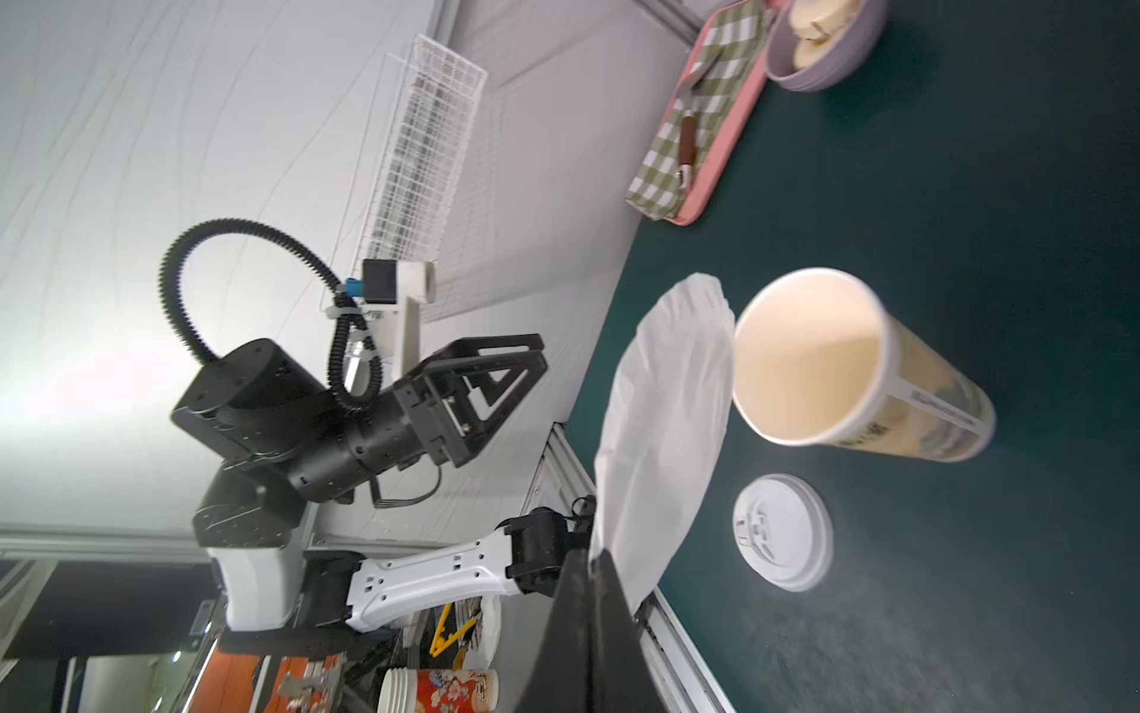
Quick one: is the white plastic lid near (781, 523) under 0.2 m wide?
yes
From where this photo was taken, how far away is the white plastic lid near (781, 523)?
0.347 m
